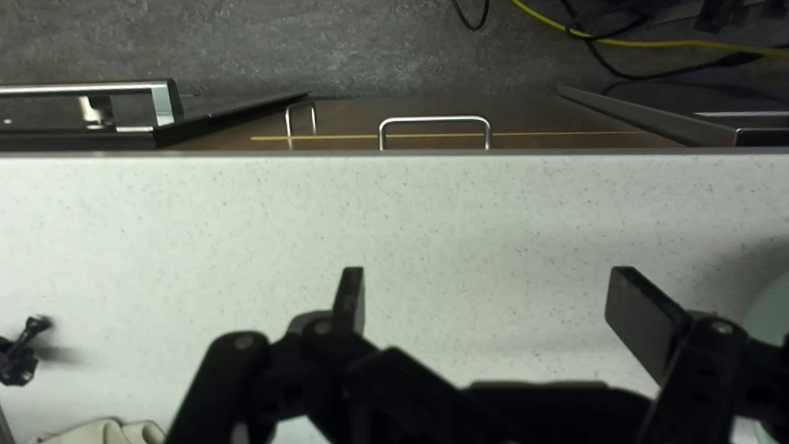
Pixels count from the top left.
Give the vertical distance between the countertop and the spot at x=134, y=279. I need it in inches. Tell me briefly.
It's 0.0 in up.

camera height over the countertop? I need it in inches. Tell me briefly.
The camera is at 12.8 in.

